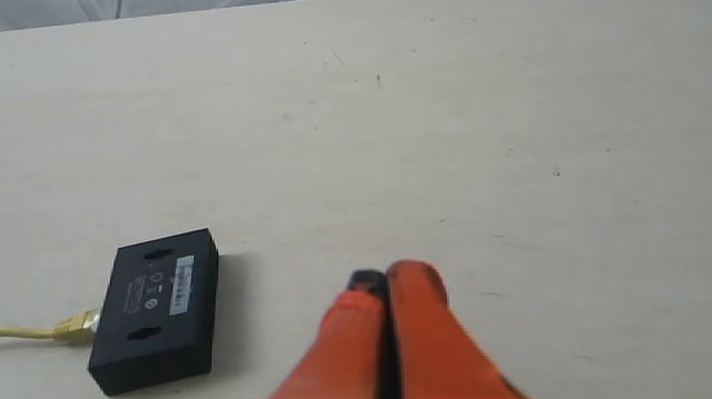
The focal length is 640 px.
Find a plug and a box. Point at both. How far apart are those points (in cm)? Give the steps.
Plug: pixel (75, 324), depth: about 34.7 cm
Box: pixel (158, 306), depth: about 33.1 cm
Gap in the image plane: about 5.1 cm
Depth gap = 34.7 - 33.1 = 1.6 cm
Straight-line distance = sqrt(gap in the image plane^2 + depth gap^2) = sqrt(5.1^2 + 1.6^2) = 5.3 cm
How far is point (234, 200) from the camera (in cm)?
43.3
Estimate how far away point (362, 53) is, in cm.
57.2
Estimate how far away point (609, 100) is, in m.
0.456
